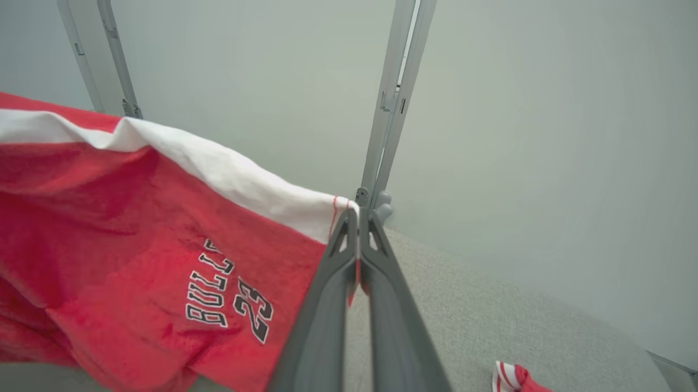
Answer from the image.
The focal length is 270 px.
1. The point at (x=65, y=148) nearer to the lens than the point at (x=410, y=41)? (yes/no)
Yes
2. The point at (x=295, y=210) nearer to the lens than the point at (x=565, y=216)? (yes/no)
Yes
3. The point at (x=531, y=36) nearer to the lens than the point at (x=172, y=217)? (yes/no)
No
